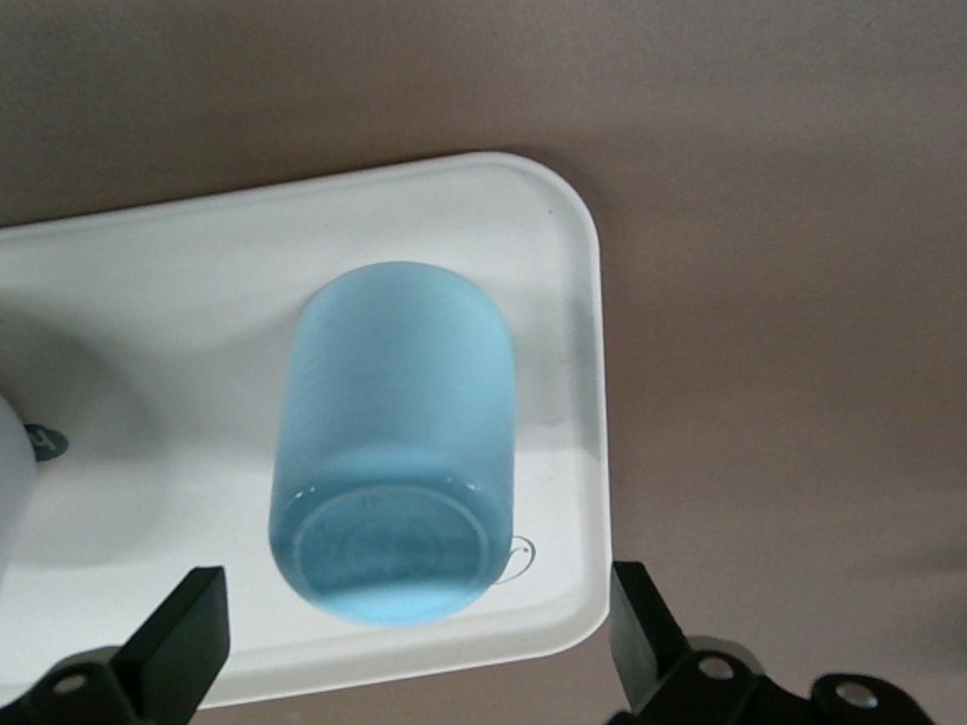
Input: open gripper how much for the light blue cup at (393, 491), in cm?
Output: ~6 centimeters.
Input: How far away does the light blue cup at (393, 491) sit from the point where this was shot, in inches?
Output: ~5 inches.
